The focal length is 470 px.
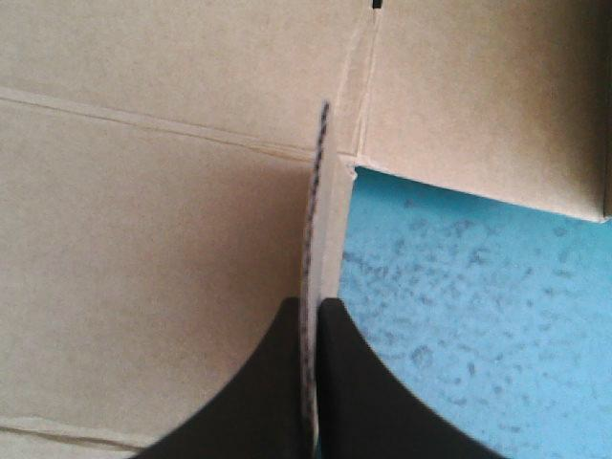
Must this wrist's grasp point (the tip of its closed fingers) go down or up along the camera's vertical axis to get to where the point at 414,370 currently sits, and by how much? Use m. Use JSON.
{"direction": "down", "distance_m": 0.038}

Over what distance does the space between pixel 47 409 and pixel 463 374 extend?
0.165 meters

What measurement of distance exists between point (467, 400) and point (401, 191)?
9.5cm

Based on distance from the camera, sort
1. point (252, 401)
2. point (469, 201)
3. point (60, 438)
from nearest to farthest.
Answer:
1. point (252, 401)
2. point (60, 438)
3. point (469, 201)

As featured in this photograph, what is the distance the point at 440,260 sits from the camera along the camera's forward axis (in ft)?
0.686

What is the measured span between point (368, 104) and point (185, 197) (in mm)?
87

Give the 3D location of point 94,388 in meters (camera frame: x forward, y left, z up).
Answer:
(0.172, 0.076, -0.065)

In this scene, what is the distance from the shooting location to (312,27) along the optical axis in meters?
0.201

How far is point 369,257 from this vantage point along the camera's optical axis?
0.202 m

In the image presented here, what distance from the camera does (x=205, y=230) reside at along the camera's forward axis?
0.184 m

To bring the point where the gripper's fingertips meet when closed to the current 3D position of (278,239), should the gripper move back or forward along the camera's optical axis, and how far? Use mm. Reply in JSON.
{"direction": "forward", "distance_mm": 69}

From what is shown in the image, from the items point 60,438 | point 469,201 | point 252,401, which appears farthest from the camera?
point 469,201

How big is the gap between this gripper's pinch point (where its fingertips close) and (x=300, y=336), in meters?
0.026

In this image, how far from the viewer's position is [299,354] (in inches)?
3.56

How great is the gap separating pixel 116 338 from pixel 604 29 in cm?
26.4

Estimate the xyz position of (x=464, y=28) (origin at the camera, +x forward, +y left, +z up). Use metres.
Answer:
(0.218, -0.073, 0.082)

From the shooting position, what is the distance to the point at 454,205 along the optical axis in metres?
0.213

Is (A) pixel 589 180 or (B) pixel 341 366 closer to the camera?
(B) pixel 341 366

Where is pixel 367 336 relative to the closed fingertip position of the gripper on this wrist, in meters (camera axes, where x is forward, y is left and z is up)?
(0.077, -0.025, -0.022)

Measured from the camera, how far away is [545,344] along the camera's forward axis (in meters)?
0.219

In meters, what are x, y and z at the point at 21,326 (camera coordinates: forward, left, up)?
(0.168, 0.100, -0.042)

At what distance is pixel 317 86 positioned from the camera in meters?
0.200

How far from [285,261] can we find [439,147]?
86 millimetres

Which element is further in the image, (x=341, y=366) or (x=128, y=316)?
(x=128, y=316)

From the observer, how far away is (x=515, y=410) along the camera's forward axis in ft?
0.699

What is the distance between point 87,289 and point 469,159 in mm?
167

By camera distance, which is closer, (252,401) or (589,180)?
(252,401)
